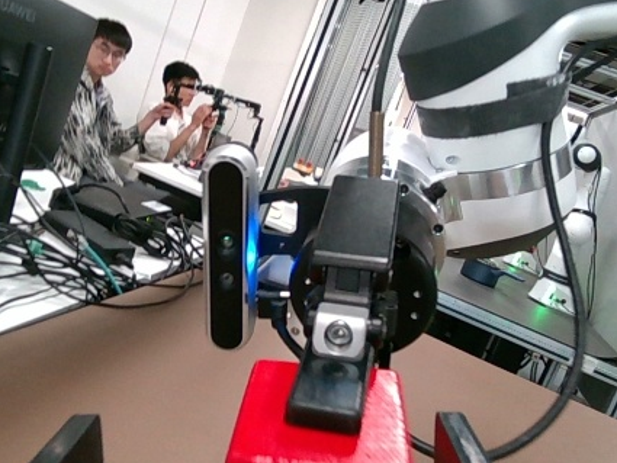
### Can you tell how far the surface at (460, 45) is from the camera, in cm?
34.6 cm.

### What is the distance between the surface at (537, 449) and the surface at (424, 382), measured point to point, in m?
0.202 m.

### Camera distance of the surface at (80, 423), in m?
0.143 m.

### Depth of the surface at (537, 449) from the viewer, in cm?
88.1 cm.

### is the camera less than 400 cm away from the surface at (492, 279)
Yes.

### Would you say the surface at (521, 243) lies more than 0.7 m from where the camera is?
No.

